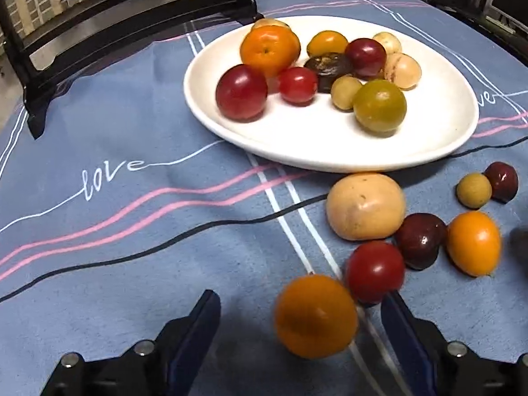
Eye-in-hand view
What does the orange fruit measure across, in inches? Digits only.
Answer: 1.5
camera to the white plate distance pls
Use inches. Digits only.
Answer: 7.6
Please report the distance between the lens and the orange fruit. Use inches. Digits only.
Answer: 4.3
